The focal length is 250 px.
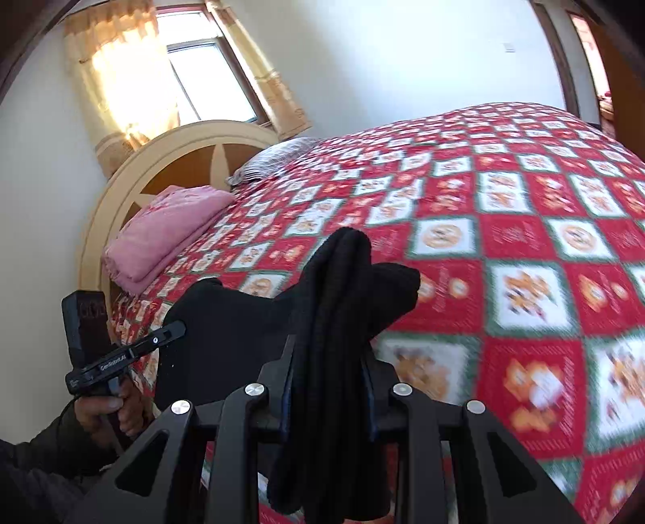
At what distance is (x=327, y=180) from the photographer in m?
0.66

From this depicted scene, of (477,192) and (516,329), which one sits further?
(477,192)

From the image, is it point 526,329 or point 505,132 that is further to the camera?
point 505,132

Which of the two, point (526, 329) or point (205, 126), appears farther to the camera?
point (205, 126)

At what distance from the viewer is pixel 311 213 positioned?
52.7cm

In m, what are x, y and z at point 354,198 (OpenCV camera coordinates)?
(0.063, -0.168, 0.511)

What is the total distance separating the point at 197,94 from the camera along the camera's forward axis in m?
1.24

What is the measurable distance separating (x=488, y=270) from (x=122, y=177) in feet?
4.68

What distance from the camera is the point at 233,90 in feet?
4.88

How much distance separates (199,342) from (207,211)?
81.1cm

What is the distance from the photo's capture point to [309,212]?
535 mm

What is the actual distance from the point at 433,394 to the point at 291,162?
130.4cm

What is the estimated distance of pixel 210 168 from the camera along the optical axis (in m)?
1.28

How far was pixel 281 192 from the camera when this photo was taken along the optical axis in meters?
0.77

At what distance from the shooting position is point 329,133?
2235 millimetres

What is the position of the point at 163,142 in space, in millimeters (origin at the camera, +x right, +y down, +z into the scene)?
(-889, -745, 1001)

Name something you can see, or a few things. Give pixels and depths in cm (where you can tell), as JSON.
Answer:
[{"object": "folded pink blanket", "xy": [169, 230], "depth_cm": 75.7}, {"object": "pants", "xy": [347, 290]}, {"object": "striped pillow", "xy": [274, 159], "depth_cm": 127.2}, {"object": "round headboard", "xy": [161, 161], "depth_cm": 101.8}]

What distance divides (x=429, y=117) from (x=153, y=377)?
1.51 metres
